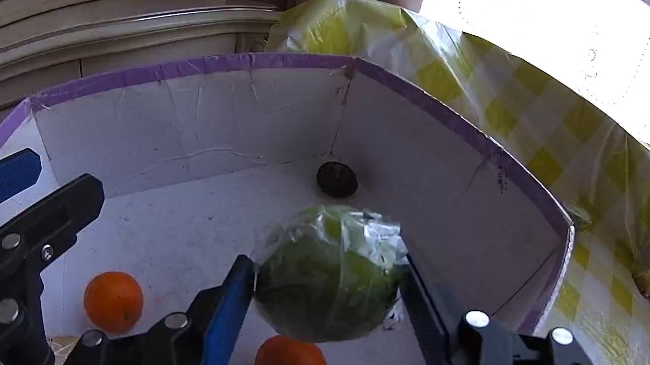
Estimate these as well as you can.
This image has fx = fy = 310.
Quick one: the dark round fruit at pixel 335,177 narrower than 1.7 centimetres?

nope

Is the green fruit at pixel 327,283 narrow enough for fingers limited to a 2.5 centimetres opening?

nope

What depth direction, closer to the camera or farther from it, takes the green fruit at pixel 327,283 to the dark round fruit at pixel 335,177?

farther

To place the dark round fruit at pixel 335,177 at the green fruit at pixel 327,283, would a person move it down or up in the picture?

down

